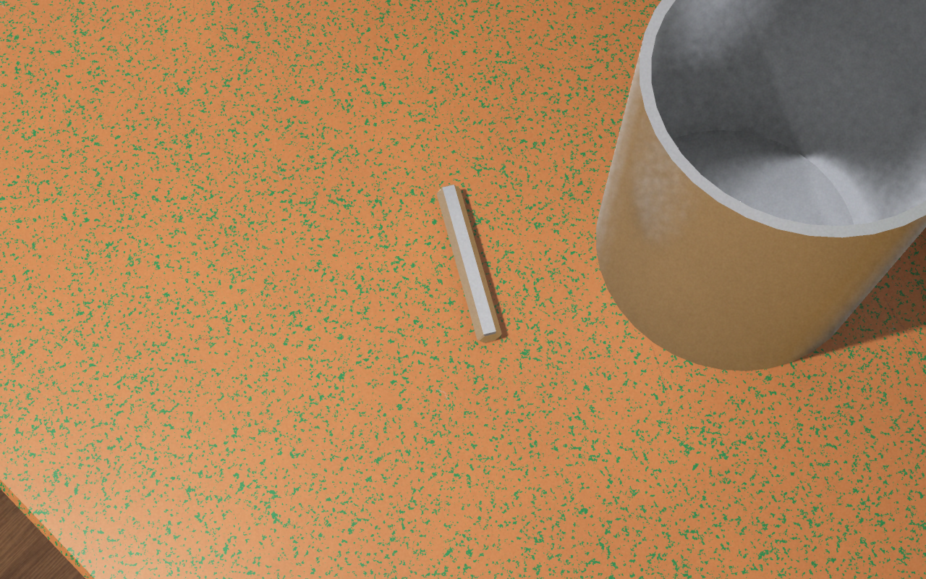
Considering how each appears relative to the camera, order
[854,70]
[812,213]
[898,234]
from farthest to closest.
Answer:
[812,213], [854,70], [898,234]

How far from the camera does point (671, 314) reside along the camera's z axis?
337mm

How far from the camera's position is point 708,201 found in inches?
10.84

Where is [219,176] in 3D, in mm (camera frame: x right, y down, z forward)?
(-82, -38, 384)

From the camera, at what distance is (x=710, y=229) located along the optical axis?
285 millimetres

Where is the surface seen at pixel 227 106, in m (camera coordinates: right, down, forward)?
(-0.081, -0.063, 0.395)

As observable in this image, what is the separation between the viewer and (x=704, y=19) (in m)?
0.322

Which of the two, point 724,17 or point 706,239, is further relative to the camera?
point 724,17

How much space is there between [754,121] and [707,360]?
85mm

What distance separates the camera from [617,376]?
0.357 m

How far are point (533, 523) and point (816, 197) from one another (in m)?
0.143

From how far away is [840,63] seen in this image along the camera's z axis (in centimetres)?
33.7

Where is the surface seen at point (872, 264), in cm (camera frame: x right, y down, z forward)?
(10.4, -0.6, 29.1)

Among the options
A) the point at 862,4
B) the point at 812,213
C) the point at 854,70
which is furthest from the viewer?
the point at 812,213

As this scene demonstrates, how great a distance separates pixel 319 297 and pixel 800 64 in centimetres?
16.5

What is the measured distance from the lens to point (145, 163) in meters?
0.386

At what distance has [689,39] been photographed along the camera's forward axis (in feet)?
1.073

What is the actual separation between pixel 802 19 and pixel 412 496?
0.589 ft

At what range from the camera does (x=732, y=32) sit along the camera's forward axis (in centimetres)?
33.5

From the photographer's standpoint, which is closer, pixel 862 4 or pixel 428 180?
pixel 862 4

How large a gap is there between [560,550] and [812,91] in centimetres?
16.0

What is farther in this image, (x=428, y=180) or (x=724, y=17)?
(x=428, y=180)

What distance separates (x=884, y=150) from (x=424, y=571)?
185mm
